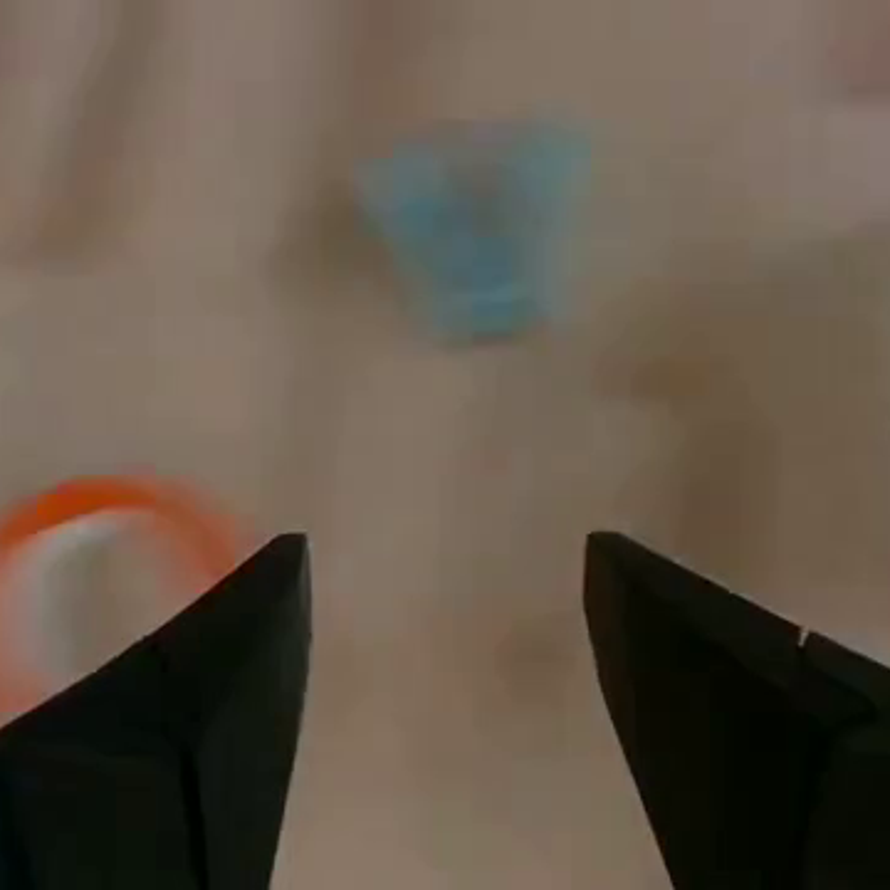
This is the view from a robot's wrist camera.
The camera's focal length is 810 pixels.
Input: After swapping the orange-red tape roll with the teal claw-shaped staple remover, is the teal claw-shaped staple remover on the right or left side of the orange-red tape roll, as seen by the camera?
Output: left
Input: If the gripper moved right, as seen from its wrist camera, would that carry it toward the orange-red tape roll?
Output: no
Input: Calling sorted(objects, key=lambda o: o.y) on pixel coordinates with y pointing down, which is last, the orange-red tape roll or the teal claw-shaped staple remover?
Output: the orange-red tape roll
